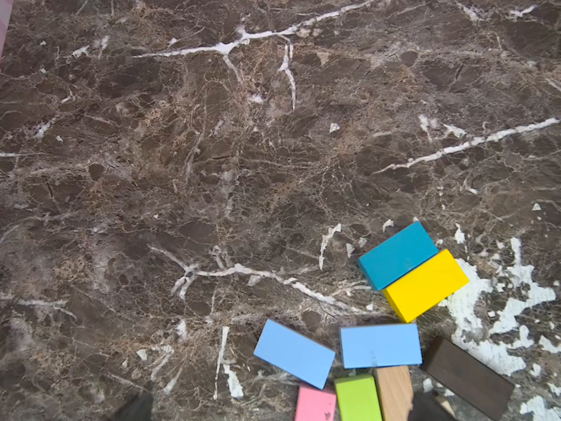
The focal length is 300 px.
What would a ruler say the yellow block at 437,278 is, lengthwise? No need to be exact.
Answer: 0.06 m
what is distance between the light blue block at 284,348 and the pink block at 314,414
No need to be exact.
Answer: 0.05 m
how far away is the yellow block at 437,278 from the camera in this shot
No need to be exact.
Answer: 0.25 m
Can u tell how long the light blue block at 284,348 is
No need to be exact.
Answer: 0.06 m
